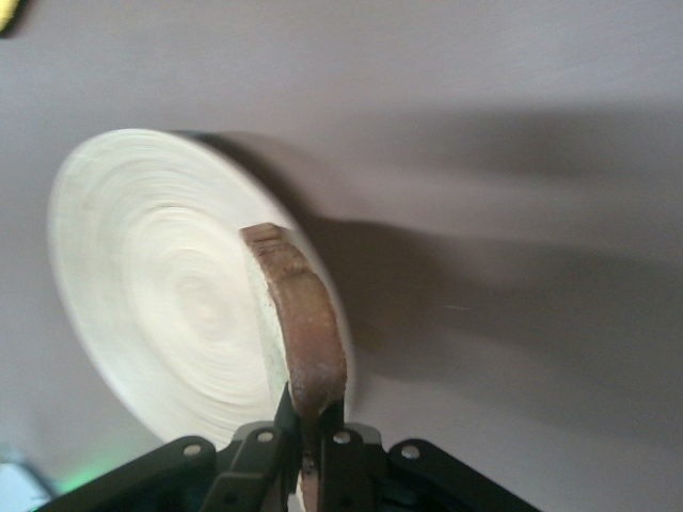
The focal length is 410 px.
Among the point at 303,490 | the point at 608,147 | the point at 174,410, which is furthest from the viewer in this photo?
the point at 174,410

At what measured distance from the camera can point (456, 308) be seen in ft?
0.845

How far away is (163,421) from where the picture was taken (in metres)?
0.401

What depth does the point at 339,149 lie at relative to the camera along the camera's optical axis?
0.256 metres

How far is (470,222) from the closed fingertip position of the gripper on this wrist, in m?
0.136

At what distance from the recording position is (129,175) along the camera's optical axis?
30.2cm

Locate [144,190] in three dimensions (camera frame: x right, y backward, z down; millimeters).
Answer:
(-150, -308, -50)

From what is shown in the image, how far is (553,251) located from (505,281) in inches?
1.22

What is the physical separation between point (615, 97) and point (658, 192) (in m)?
0.049

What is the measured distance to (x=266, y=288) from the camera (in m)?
0.145

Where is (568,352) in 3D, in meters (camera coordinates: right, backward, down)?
(0.129, -0.235, 0.054)

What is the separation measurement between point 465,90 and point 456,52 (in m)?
0.019

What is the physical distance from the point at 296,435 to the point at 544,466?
8.49 inches

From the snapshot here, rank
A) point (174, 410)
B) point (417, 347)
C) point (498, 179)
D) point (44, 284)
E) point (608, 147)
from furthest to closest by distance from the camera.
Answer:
point (44, 284)
point (174, 410)
point (417, 347)
point (498, 179)
point (608, 147)

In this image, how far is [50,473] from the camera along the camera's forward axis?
0.703m

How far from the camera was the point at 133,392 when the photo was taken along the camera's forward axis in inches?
15.88

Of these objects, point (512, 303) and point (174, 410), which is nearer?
point (512, 303)

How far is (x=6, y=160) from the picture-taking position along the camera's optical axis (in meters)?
0.434

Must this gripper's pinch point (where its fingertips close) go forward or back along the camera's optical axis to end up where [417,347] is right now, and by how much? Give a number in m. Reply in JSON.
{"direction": "forward", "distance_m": 0.116}

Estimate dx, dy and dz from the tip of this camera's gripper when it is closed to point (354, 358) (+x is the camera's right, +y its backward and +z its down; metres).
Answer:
(0.019, -0.145, 0.016)

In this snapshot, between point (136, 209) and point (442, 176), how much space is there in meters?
0.238

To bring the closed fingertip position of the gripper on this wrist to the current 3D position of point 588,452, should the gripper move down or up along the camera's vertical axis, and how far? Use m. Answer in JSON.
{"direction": "down", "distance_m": 0.060}

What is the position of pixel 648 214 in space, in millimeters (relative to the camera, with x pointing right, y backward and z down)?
(146, -196, -21)

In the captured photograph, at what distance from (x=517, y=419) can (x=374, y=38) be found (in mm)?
247

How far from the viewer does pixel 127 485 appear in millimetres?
96

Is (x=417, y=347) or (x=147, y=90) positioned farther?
(x=147, y=90)

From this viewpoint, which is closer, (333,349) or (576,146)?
(333,349)
